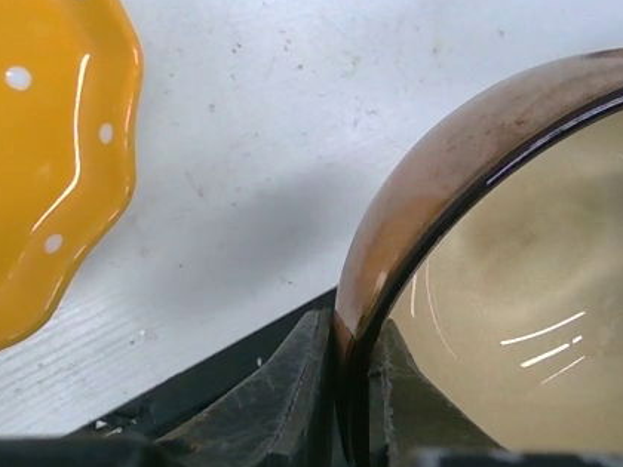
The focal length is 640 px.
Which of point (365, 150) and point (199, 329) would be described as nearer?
point (199, 329)

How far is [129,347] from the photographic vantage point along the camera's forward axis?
29.1 centimetres

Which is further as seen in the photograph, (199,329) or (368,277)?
(199,329)

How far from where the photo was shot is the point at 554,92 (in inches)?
4.21

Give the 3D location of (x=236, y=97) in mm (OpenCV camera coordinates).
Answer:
(-34, -64, 308)

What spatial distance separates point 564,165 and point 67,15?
6.63 inches

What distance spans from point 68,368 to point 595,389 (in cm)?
21.0

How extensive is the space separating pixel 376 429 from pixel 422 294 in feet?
0.288

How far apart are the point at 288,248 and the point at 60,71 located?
0.139 metres

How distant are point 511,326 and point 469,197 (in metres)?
0.094

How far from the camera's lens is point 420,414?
8.5 cm

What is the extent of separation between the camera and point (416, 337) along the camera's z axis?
166 millimetres

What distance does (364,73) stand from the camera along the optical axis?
0.341 m

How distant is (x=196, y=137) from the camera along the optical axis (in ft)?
0.982

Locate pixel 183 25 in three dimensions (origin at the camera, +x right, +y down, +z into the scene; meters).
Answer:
(-0.056, -0.091, 0.293)

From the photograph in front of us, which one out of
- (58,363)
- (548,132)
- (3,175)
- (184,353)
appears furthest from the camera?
(184,353)

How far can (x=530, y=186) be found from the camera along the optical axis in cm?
16.5

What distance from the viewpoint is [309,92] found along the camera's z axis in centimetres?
32.6

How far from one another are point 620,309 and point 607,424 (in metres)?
0.034

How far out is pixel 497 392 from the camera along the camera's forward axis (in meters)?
0.177

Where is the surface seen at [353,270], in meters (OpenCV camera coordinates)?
(0.008, 0.007, 0.122)

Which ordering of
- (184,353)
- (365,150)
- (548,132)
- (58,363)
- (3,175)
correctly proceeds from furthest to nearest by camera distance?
(365,150)
(184,353)
(58,363)
(3,175)
(548,132)
